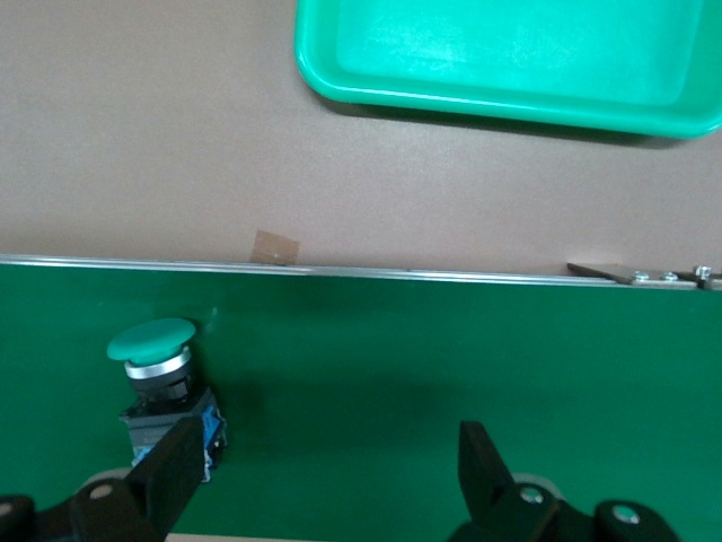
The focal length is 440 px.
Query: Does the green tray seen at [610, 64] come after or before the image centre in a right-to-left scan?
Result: before
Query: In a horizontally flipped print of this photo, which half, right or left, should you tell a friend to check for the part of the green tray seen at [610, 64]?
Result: left
